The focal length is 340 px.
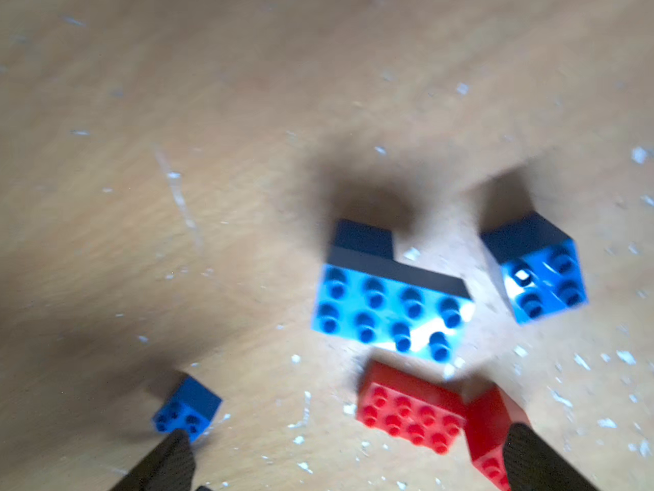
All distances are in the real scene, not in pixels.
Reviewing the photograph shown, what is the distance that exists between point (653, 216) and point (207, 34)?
0.786 feet

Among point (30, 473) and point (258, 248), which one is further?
point (30, 473)

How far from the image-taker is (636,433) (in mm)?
213

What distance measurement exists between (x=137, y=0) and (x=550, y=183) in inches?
8.64

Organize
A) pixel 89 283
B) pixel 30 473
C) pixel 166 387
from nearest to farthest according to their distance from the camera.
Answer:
pixel 89 283, pixel 166 387, pixel 30 473

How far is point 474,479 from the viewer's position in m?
0.244

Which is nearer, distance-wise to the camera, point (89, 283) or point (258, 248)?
point (258, 248)

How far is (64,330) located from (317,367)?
0.180m

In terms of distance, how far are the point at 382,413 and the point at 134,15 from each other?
24.3cm

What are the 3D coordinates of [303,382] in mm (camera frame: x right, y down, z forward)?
(-16, 88, 235)

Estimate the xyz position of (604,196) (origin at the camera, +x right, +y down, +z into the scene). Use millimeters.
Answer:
(141, -23, 169)

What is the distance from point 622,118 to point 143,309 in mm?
287

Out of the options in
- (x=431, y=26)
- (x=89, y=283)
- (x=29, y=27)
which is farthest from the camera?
(x=89, y=283)

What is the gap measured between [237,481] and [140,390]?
0.104 metres

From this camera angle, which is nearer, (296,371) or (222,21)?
(222,21)

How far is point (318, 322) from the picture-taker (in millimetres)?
146

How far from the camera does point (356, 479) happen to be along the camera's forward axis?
260mm

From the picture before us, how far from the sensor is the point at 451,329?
137mm

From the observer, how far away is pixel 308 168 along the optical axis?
7.27 inches

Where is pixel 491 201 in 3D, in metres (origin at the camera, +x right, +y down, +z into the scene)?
(0.087, -0.022, 0.177)

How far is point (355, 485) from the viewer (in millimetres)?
262

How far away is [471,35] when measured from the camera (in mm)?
154

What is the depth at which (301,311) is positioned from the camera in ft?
0.709
